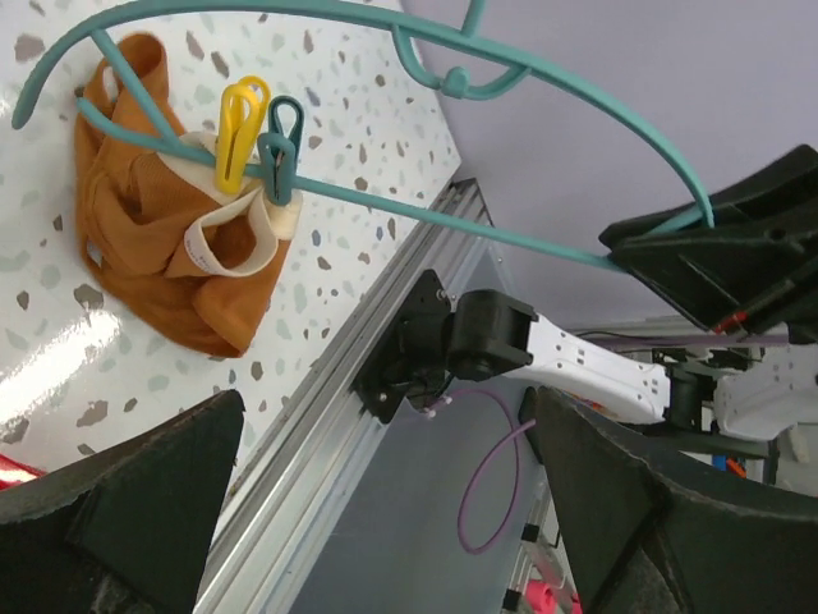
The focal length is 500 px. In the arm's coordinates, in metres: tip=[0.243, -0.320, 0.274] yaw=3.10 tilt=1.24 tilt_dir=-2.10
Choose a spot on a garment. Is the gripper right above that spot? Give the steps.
Garment: pixel (166, 275)
Where the gripper would land: (52, 388)
Gap right in the picture: about 0.041 m
Gap up in the picture: about 0.071 m
Picture right, in the arm's axes = (cos(yaw), sin(yaw)) = (cos(3.10), sin(3.10)) = (-0.999, 0.042)
Picture up, in the arm's axes = (-sin(yaw), cos(yaw)) = (-0.042, -0.999)
Move = gap right * picture right + gap up * picture up = 0.041 * (-0.999, 0.042) + 0.071 * (-0.042, -0.999) = (-0.044, -0.069) m
Target = tip + move = (0.243, -0.320) + (-0.044, -0.069) = (0.199, -0.389) m
Length of the move = sqrt((-0.044)^2 + (-0.069)^2) = 0.082 m
Lined up (within 0.02 m)? 0.082 >= 0.02, so no
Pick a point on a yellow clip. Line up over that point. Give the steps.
Yellow clip: pixel (240, 122)
Where the gripper would land: (52, 388)
Gap right in the picture: about 0.008 m
Gap up in the picture: about 0.121 m
Picture right, in the arm's axes = (cos(yaw), sin(yaw)) = (cos(3.10), sin(3.10)) = (-0.999, 0.042)
Picture up, in the arm's axes = (-sin(yaw), cos(yaw)) = (-0.042, -0.999)
Move = gap right * picture right + gap up * picture up = 0.008 * (-0.999, 0.042) + 0.121 * (-0.042, -0.999) = (-0.013, -0.121) m
Target = tip + move = (0.243, -0.320) + (-0.013, -0.121) = (0.230, -0.441) m
Length of the move = sqrt((-0.013)^2 + (-0.121)^2) = 0.122 m
Lined up already (within 0.02 m)? 0.122 >= 0.02, so no
